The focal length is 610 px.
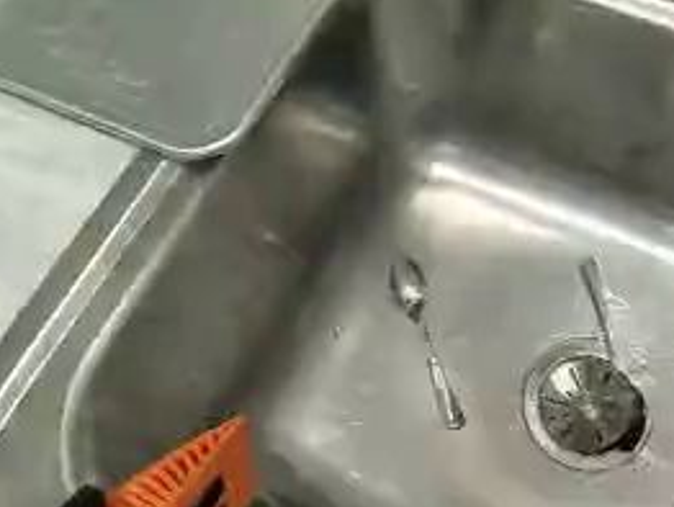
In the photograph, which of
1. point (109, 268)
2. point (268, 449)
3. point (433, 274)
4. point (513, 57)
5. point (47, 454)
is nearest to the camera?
point (47, 454)

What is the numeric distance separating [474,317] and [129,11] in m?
0.338

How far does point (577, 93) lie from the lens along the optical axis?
459 millimetres

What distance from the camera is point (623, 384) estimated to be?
0.489 m

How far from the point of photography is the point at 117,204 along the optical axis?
38.7 centimetres

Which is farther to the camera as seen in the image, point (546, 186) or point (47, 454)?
point (546, 186)

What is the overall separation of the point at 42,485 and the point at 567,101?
1.380ft

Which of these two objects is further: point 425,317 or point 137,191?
point 425,317

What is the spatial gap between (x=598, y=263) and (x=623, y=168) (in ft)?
0.298

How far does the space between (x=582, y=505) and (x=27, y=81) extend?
48.1 cm

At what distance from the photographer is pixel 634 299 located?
51.1cm

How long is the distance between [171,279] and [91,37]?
0.168 metres

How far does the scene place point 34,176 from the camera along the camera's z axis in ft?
1.325

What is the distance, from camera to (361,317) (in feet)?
1.811

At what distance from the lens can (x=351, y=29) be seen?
16.73 inches

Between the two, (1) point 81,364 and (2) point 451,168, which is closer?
(1) point 81,364

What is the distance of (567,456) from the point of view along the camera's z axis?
477 millimetres

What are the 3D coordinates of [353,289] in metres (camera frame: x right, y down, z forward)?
(0.016, 0.033, 0.556)

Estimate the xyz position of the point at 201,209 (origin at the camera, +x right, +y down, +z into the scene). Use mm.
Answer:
(-74, -24, 386)

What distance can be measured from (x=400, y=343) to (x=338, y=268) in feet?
0.277

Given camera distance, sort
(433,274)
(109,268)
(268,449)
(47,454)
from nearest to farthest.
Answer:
(47,454), (109,268), (268,449), (433,274)

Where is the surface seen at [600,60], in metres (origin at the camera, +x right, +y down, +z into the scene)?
(0.189, -0.142, 0.424)

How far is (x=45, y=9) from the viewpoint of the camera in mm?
452
